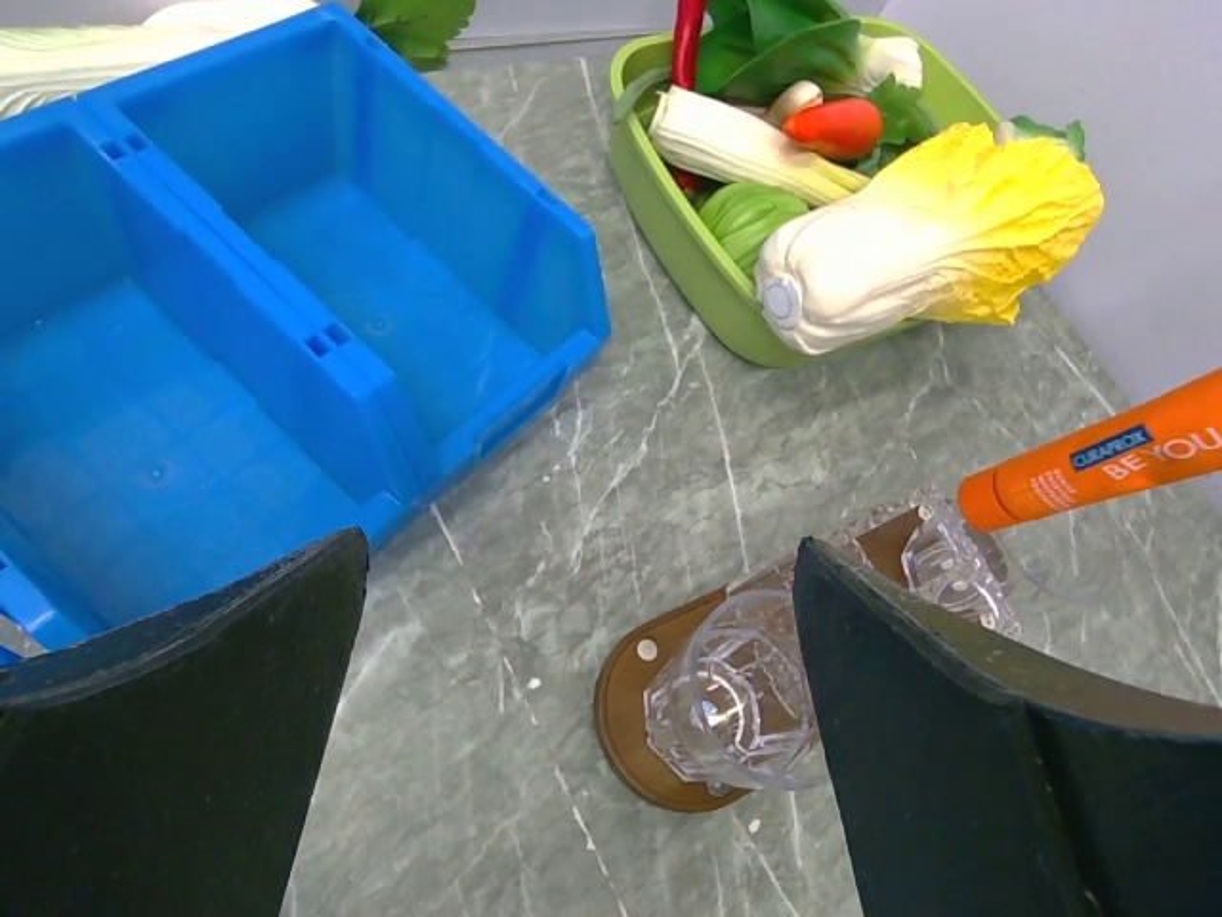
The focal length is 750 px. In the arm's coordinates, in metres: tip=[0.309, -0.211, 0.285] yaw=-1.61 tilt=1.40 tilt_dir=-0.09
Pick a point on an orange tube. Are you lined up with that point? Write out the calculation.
Orange tube: at (1165, 440)
Spot straight below the gripper: (437, 746)
Offset right in the picture: about 0.230 m
Offset up in the picture: about 0.087 m
Picture right, in the arm's axes = (cos(yaw), sin(yaw)) = (cos(-1.61), sin(-1.61)) = (-0.039, -0.999)
Picture up, in the arm's axes = (-sin(yaw), cos(yaw)) = (0.999, -0.039)
Move = offset right * picture right + offset up * picture up = 0.230 * (-0.039, -0.999) + 0.087 * (0.999, -0.039) = (0.078, -0.233) m
Goal = tip + move = (0.309, -0.211) + (0.078, -0.233) = (0.387, -0.444) m
Length of the move = sqrt(0.078^2 + (-0.233)^2) = 0.246 m
Lined up (within 0.02 m)? 0.246 >= 0.02, so no
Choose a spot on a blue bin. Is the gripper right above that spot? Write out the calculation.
Blue bin: at (294, 297)
Spot straight below the gripper: (437, 746)
Offset right in the picture: about -0.097 m
Offset up in the picture: about 0.167 m
Picture right, in the arm's axes = (cos(yaw), sin(yaw)) = (cos(-1.61), sin(-1.61)) = (-0.039, -0.999)
Picture up, in the arm's axes = (-sin(yaw), cos(yaw)) = (0.999, -0.039)
Move = offset right * picture right + offset up * picture up = -0.097 * (-0.039, -0.999) + 0.167 * (0.999, -0.039) = (0.171, 0.090) m
Goal = tip + move = (0.309, -0.211) + (0.171, 0.090) = (0.480, -0.121) m
Length of the move = sqrt(0.171^2 + 0.090^2) = 0.193 m
Lined up (within 0.02 m)? 0.193 >= 0.02, so no
